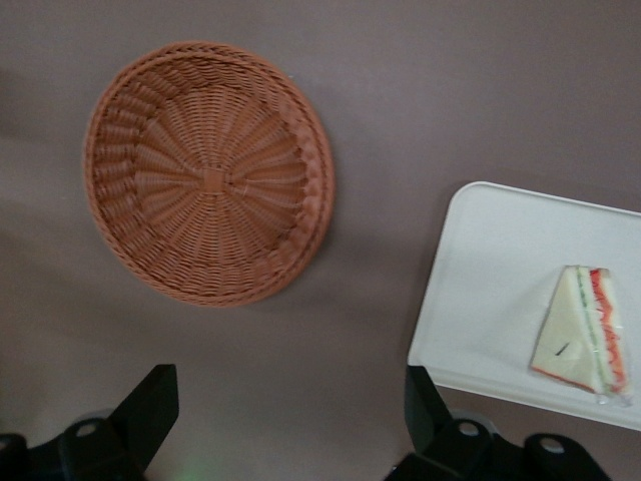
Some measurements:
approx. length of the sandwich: 14.8 cm
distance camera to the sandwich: 45.3 cm
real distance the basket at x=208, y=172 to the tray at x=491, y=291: 37.6 cm
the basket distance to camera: 46.9 cm
